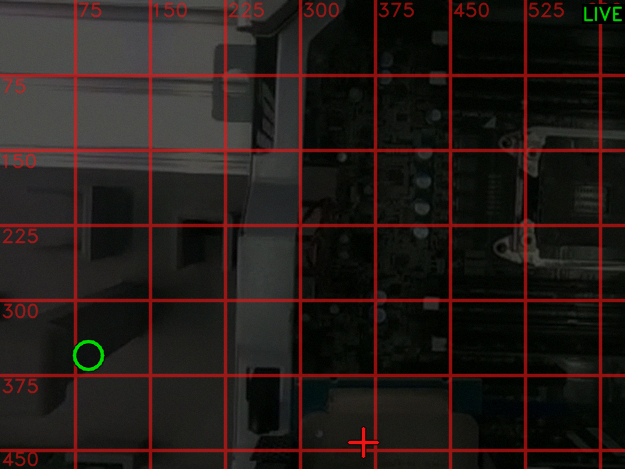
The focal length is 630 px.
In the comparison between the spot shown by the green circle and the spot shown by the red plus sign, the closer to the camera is the spot shown by the red plus sign.
